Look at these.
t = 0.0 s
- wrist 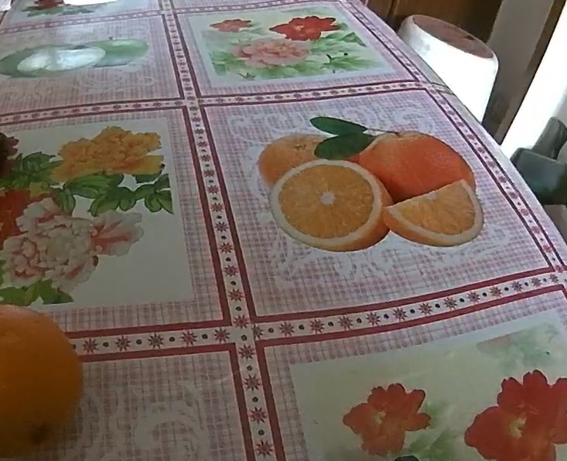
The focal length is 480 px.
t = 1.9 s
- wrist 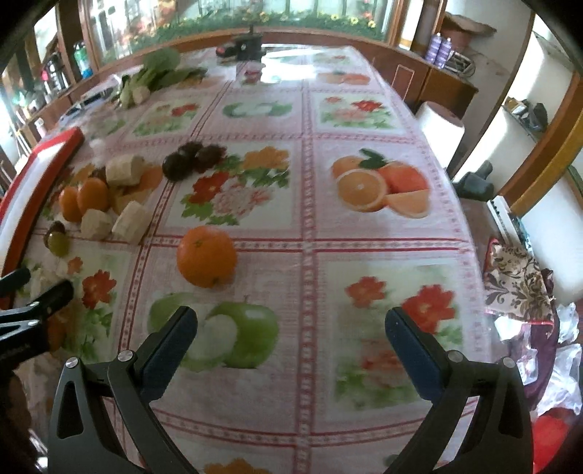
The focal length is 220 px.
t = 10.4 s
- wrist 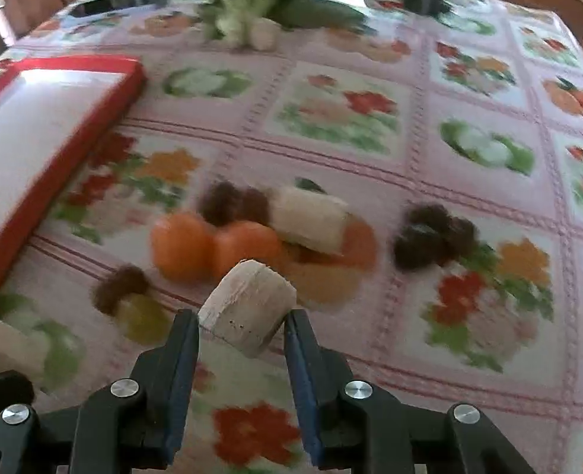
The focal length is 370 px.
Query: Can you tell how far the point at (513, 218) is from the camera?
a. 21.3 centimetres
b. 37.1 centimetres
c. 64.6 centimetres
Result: a
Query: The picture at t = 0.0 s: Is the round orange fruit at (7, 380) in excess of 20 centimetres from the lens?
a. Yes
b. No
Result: b
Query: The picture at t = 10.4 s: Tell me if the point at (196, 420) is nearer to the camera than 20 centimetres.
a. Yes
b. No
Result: a
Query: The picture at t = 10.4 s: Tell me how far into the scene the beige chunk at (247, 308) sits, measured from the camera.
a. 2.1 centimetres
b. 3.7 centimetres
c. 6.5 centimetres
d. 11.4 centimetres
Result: d
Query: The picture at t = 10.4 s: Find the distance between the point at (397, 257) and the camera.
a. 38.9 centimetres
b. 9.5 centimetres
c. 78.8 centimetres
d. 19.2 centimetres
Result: d
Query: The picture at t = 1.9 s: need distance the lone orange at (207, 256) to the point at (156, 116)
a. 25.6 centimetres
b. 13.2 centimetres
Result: a
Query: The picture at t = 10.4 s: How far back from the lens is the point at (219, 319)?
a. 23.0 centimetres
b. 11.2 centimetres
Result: b
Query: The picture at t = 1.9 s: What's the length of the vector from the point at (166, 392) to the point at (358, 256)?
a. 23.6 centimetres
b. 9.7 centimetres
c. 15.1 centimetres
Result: c
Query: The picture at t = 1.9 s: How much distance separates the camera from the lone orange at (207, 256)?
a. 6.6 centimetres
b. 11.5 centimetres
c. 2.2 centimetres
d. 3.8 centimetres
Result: b
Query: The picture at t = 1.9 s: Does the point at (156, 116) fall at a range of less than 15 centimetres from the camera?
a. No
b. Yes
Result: a
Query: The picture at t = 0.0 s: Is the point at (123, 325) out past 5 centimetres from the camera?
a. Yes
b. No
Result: a
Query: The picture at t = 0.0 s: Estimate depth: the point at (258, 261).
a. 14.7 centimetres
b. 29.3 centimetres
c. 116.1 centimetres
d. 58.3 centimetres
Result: a
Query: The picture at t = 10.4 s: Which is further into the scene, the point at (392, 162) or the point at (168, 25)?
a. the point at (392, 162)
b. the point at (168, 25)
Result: b
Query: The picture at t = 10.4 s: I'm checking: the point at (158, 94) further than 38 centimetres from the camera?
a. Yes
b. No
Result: b
